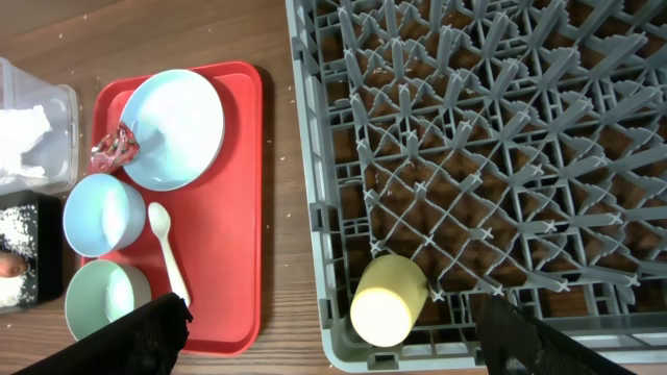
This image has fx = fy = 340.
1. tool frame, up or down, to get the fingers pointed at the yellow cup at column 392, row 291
down
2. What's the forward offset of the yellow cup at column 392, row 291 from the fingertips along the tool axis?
approx. 17.0 cm
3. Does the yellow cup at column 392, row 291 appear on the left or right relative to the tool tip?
right
